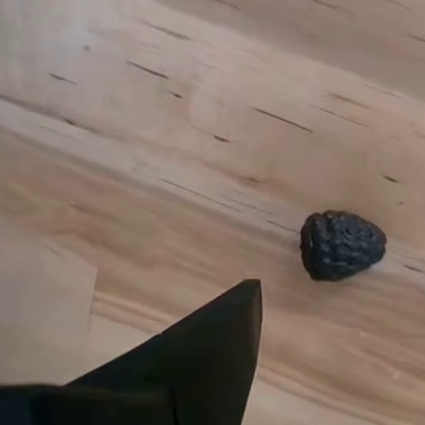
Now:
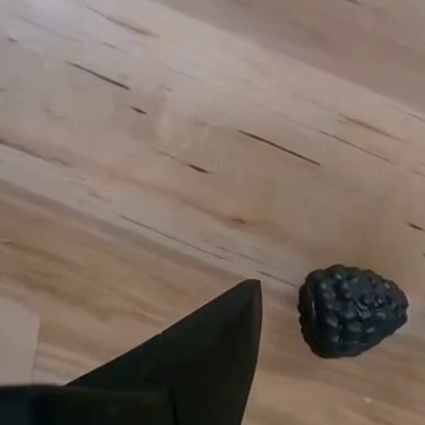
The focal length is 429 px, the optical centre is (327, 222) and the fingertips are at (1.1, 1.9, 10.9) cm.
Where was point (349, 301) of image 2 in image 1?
[337, 231]
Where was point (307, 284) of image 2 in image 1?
[305, 225]
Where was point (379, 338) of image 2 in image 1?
[364, 265]
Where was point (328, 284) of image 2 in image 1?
[321, 221]
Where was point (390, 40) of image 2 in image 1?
[361, 34]
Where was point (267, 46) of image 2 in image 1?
[271, 43]
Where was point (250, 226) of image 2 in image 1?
[261, 184]
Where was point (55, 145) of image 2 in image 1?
[113, 124]
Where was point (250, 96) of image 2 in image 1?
[259, 81]
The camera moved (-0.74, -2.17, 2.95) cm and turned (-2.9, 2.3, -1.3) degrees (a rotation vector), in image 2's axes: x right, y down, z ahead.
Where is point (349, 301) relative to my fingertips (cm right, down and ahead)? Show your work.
Match in image 1: (337, 231)
Lens distortion: small
Without the rotation = (337, 231) rotated by (2.9, -2.3, 1.3) degrees = (320, 209)
Disparity in y = 209 - 301 = -92 px
Pixels from centre = 209 - 222 = -13 px
Depth = (focal length * move down - pixels from centre * move ahead) / disparity = (429 * (-2.17) - (-13) * 2.95) / (-92) = (-930.93 - (-38.35)) / (-92) = -892.58 / (-92) = 9.7 cm
Right of the camera = (x - centre x) * depth / focal length = (349 - 327) * 9.7 / 429 = 0.5 cm
Down from the camera = (y - centre y) * depth / focal length = (301 - 222) * 9.7 / 429 = 1.8 cm
Offset = (right, down, depth) - fingertips = (0.5, 1.8, 9.7) - (1.1, 1.9, 10.9) = (-0.6, -0.1, -1.2) cm
Between the fingers? yes
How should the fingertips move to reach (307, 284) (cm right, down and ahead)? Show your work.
Match in image 1: (305, 225)
Lens distortion: small
Without the rotation = (305, 225) rotated by (2.9, -2.3, 1.3) degrees = (288, 203)
Disparity in y = 203 - 284 = -81 px
Pixels from centre = 203 - 222 = -19 px
Depth = (focal length * move down - pixels from centre * move ahead) / disparity = (429 * (-2.17) - (-19) * 2.95) / (-81) = (-930.93 - (-56.05)) / (-81) = -874.88 / (-81) = 10.8 cm
Right of the camera = (x - centre x) * depth / focal length = (307 - 327) * 10.8 / 429 = -0.5 cm
Down from the camera = (y - centre y) * depth / focal length = (284 - 222) * 10.8 / 429 = 1.6 cm
Offset = (right, down, depth) - fingertips = (-0.5, 1.6, 10.8) - (1.1, 1.9, 10.9) = (-1.6, -0.3, -0.1) cm
Between the fingers? yes
